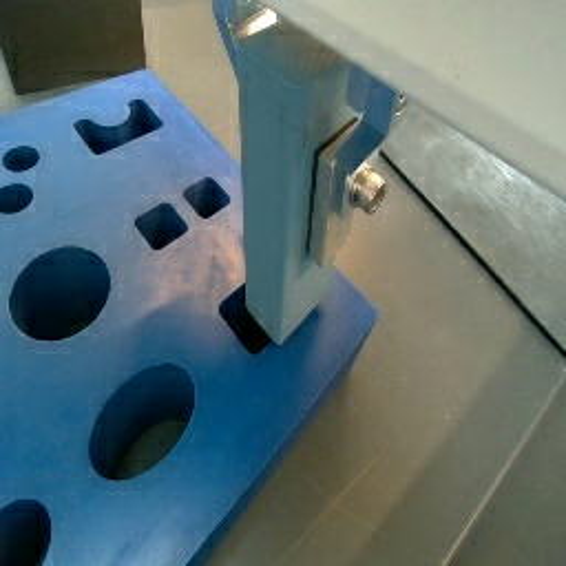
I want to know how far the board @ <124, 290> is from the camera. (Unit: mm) 173 millimeters
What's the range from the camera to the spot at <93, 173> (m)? 0.207 meters
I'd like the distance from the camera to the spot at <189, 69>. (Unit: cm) 37.8 centimeters
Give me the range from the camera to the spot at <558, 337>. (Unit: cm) 27.2 centimeters
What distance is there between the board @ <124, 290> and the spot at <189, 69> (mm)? 274 millimeters
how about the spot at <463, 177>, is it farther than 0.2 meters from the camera yes
